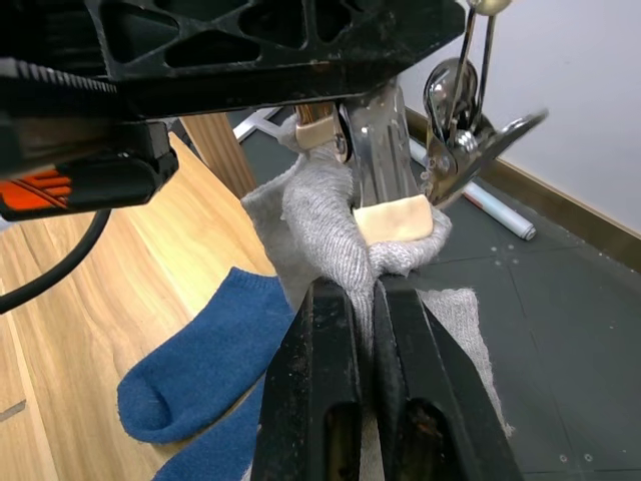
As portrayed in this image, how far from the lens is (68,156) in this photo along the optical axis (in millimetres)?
64

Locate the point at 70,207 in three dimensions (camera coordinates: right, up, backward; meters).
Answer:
(-0.057, 0.007, -0.088)

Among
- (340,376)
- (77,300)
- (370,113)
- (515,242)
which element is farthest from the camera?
(515,242)

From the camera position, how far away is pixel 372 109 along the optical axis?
0.086m

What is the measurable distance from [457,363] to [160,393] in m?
0.286

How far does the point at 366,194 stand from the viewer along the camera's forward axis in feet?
0.305

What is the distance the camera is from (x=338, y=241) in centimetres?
8.9

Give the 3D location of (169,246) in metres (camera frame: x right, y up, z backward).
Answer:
(-0.152, -0.007, -0.392)

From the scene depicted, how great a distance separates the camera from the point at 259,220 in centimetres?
13.9

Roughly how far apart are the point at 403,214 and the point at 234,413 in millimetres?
235

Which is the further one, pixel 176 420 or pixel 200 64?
pixel 176 420

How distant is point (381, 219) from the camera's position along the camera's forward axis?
3.68 inches

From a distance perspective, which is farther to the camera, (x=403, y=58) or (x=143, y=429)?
(x=143, y=429)

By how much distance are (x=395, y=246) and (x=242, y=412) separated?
0.751ft

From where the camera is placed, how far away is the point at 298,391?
0.062m

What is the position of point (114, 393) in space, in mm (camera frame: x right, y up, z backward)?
(-164, -122, -310)

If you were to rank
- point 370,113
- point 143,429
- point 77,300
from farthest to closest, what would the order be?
point 77,300 → point 143,429 → point 370,113

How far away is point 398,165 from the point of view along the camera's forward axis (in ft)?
0.302

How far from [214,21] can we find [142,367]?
29.7cm

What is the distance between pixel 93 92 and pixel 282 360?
5.6 centimetres

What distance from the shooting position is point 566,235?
1.020m

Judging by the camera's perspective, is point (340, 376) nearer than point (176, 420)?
Yes

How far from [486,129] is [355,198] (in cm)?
5.9
